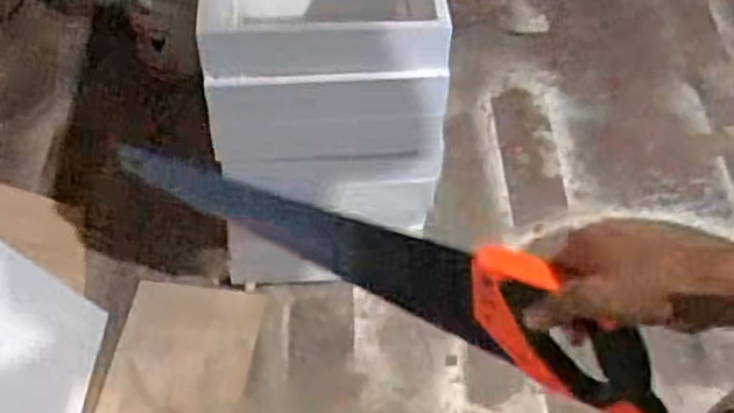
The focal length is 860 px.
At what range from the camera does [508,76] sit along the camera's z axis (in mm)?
2183

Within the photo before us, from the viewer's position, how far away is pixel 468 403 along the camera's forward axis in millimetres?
1552

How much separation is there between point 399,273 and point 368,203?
856 mm

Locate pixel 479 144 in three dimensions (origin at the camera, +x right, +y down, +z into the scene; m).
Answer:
(0.265, -0.147, 2.029)

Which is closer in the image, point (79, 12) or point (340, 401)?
point (340, 401)

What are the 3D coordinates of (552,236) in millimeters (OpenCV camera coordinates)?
(400, 64, 1847)

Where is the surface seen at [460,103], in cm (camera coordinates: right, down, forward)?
(23.6, -26.0, 217.1)

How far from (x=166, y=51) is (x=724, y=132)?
1.505 m

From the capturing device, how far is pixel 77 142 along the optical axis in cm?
226.3

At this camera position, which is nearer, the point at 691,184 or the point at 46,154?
the point at 691,184

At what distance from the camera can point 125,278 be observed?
1.768 metres

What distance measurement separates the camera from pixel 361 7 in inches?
83.50

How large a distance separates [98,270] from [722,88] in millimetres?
1570

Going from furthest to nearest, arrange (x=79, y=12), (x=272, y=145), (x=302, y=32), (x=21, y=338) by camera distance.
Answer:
(x=79, y=12), (x=21, y=338), (x=272, y=145), (x=302, y=32)

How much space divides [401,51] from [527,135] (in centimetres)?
81.0

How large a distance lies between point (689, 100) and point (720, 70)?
252mm

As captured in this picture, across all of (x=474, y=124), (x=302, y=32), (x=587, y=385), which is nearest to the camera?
(x=587, y=385)

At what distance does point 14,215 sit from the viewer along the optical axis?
5.558 feet

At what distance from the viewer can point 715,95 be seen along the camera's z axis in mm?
2154

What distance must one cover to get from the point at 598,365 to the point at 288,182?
0.898 m

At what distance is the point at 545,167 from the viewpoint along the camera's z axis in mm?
1942

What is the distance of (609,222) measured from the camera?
6.286 feet

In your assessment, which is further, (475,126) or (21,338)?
(475,126)
